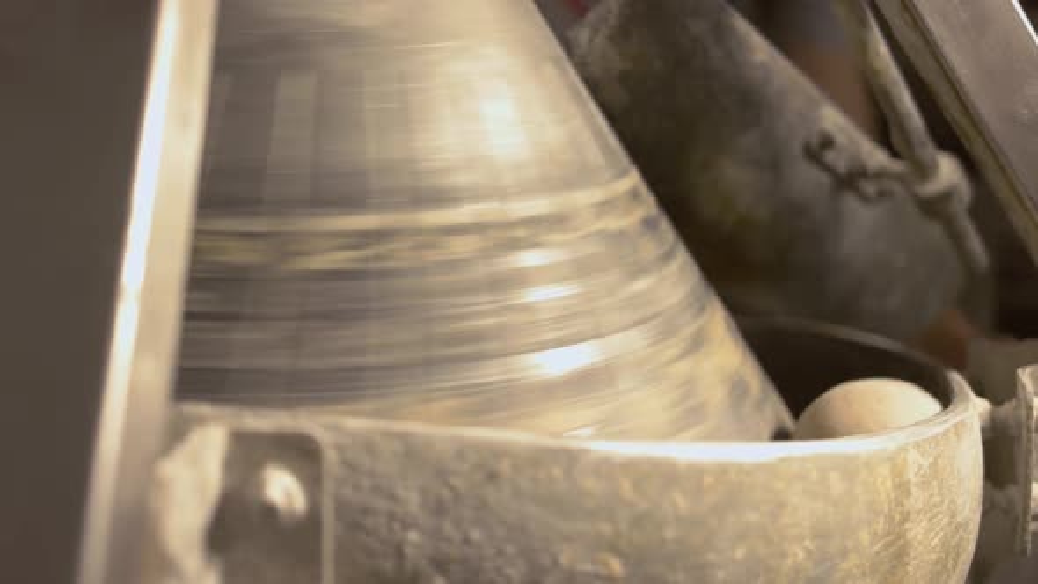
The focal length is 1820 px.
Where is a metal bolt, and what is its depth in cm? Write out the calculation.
Location: (282, 493)
Edge pixels: (264, 465), (299, 519)
Apparent span = √((299 − 264)² + (519 − 465)²) = 64 px
True span ≈ 2.6 cm
Distance from the camera = focal length × true span ÷ apparent span = 1820 × 2.6 ÷ 64 = 73.9 cm
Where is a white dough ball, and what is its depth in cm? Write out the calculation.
Location: (864, 408)
Edge pixels: (797, 421), (935, 398)
Apparent span = √((935 − 797)² + (421 − 398)²) = 140 px
True span ≈ 7.3 cm
Distance from the camera = focal length × true span ÷ apparent span = 1820 × 7.3 ÷ 140 = 94.9 cm
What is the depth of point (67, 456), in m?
0.644
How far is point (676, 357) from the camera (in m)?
0.933
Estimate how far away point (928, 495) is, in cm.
87.7
